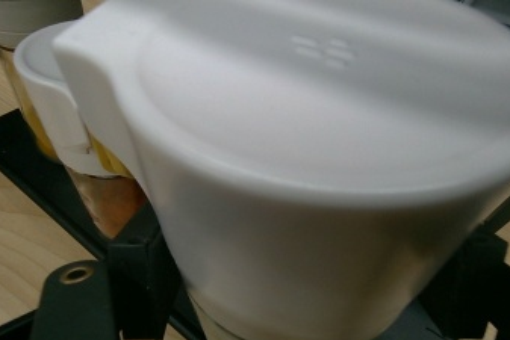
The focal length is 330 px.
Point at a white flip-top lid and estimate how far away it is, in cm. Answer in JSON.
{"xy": [35, 64], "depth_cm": 12.6}
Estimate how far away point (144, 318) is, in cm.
7.2
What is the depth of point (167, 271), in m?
0.079
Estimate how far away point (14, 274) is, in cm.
21.7
